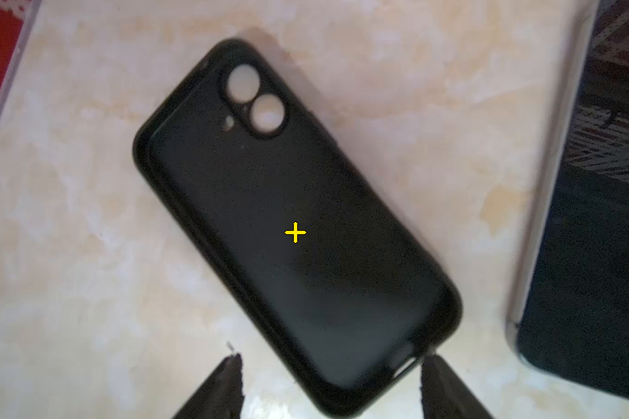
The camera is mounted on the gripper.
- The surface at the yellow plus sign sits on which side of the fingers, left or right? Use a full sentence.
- With the gripper as reference, the surface at the yellow plus sign sits to the left.
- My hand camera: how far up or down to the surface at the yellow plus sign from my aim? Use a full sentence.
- The up/down move of the end effector in its own frame that lines it up with the surface at the yellow plus sign is 16 millimetres up.
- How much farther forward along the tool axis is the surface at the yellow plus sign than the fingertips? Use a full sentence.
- To be level with the surface at the yellow plus sign, the gripper must still advance 53 millimetres.
